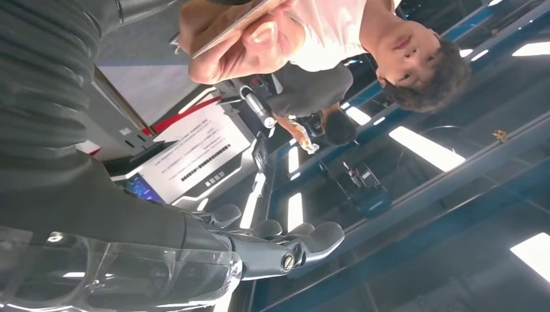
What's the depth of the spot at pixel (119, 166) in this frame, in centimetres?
120 centimetres.
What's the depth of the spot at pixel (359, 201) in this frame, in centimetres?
240 centimetres.
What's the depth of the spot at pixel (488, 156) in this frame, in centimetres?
202 centimetres.
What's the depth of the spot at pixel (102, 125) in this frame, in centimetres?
125 centimetres.
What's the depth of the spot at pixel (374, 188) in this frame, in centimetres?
234 centimetres.
